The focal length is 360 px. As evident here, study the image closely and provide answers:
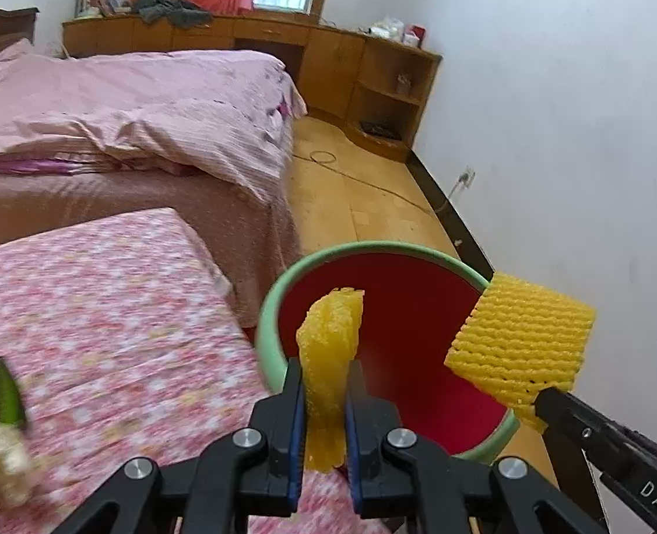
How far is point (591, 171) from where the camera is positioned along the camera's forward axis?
853 mm

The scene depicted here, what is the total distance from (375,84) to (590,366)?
7.384 feet

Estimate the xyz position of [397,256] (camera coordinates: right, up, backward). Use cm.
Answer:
(7.4, 1.1, -38.0)

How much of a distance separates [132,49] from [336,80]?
1.767 metres

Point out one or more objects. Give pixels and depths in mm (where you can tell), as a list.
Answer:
- yellow foam fruit net [330, 351]
- pink floral tablecloth [101, 311]: 258 mm

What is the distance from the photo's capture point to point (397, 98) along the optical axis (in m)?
2.178

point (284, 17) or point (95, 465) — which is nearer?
point (95, 465)

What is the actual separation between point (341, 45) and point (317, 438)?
2.875 metres

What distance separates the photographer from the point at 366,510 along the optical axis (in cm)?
6.2

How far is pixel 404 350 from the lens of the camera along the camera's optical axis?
17.56 inches

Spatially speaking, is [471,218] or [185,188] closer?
[185,188]

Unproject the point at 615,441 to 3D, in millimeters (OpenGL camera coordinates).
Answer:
(118, -70, -98)

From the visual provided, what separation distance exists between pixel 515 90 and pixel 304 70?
1.879 m

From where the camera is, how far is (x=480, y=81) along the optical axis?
4.912 feet

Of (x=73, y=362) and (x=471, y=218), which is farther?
(x=471, y=218)

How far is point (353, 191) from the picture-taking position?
187.0 cm

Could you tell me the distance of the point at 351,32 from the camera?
2290 mm

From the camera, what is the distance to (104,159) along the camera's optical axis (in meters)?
0.637
